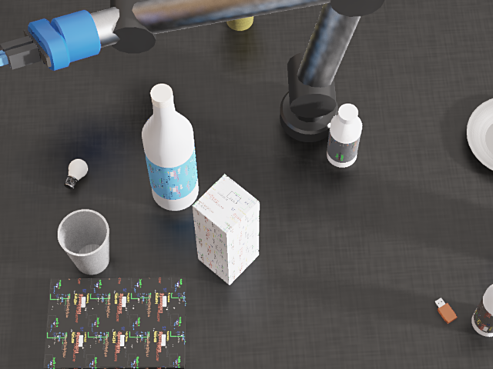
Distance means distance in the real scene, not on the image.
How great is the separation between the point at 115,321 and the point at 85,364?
7.9 cm

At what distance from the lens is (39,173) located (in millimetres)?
1759

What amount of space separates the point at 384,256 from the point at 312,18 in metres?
0.475

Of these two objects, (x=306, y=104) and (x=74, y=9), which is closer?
(x=306, y=104)

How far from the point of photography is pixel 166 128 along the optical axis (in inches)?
60.21

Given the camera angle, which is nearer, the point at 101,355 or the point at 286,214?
the point at 101,355

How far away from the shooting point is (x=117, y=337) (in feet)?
5.266

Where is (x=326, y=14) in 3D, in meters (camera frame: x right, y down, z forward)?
(0.114, -0.243, 1.520)

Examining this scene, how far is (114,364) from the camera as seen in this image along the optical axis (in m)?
1.586

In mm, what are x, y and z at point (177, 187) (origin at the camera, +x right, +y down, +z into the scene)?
(-107, 4, 1654)

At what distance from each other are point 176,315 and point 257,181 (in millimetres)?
275

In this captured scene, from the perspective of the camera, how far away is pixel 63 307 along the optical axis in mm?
1627

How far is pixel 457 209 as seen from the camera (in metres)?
1.726

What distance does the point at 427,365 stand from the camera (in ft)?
5.275

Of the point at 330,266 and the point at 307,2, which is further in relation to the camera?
the point at 330,266

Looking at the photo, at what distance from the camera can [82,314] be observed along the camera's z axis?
162.1 centimetres

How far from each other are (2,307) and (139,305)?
218 millimetres
